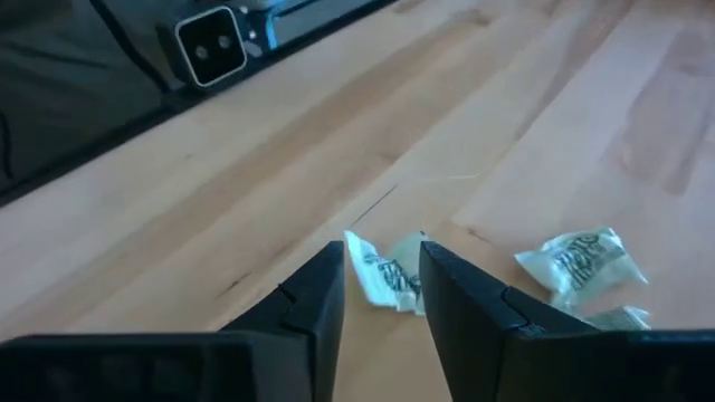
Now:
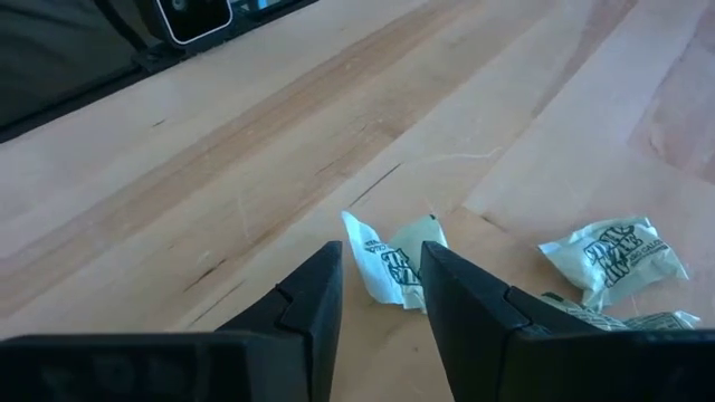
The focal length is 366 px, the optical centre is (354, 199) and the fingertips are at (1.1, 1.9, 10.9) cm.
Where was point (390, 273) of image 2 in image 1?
[385, 282]
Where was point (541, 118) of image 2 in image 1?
[523, 141]
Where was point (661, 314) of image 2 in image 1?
[615, 310]
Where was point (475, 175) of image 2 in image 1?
[463, 194]
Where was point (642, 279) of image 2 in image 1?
[604, 282]
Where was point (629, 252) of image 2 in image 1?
[593, 258]
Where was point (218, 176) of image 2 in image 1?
[239, 203]
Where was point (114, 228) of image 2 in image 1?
[151, 251]
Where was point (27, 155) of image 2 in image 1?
[77, 190]
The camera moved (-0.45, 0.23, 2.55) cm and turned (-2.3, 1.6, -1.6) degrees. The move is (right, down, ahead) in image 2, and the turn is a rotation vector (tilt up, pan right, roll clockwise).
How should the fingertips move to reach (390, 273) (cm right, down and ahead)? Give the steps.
Same point in image 1: (385, 282)
Lens distortion: small
Without the rotation = (385, 282) rotated by (2.3, -1.6, 1.6) degrees = (372, 267)
Shift in x = 372 - 390 = -18 px
Pixels from centre = 372 - 354 = 18 px
Depth = (focal length * move right - pixels from centre * move ahead) / shift = (366 * (-0.45) - 18 * 2.55) / (-18) = (-164.7 - 45.9) / (-18) = -210.6 / (-18) = 11.7 cm
Right of the camera = (x - centre x) * depth / focal length = (390 - 354) * 11.7 / 366 = 1.2 cm
Down from the camera = (y - centre y) * depth / focal length = (273 - 199) * 11.7 / 366 = 2.4 cm
Offset = (right, down, depth) - fingertips = (1.2, 2.4, 11.7) - (1.1, 1.9, 10.9) = (0.1, 0.5, 0.8) cm
Would closing now pinch that exact spot? maybe
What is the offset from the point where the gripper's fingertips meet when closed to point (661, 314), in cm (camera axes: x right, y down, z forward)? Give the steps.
Same point in image 1: (615, 310)
Lens distortion: small
Without the rotation = (615, 310) rotated by (2.3, -1.6, 1.6) degrees = (594, 299)
Shift in x = 594 - 661 = -67 px
Pixels from centre = 594 - 354 = 240 px
Depth = (focal length * move right - pixels from centre * move ahead) / shift = (366 * (-0.45) - 240 * 2.55) / (-67) = (-164.7 - 612) / (-67) = -776.7 / (-67) = 11.6 cm
Right of the camera ~ 9.9 cm
Down from the camera ~ 3.7 cm
Offset = (right, down, depth) - fingertips = (9.9, 3.7, 11.6) - (1.1, 1.9, 10.9) = (8.8, 1.8, 0.7) cm
Would closing now pinch that exact spot? no
